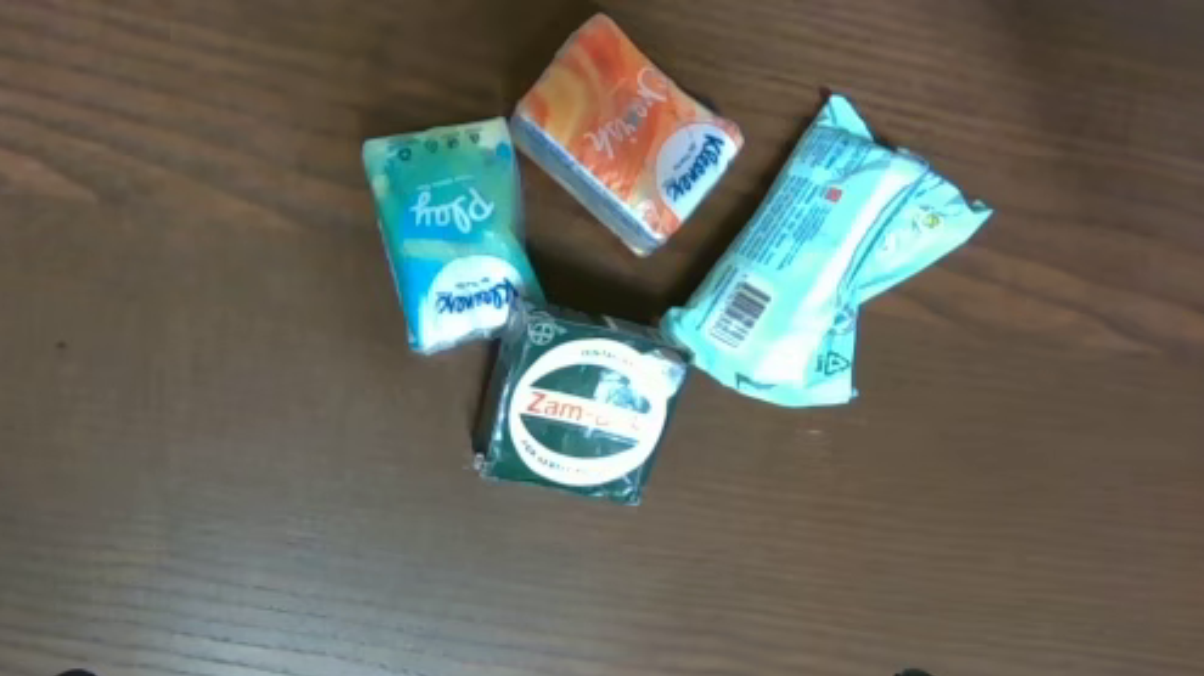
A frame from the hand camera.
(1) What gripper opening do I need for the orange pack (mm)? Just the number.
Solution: 72
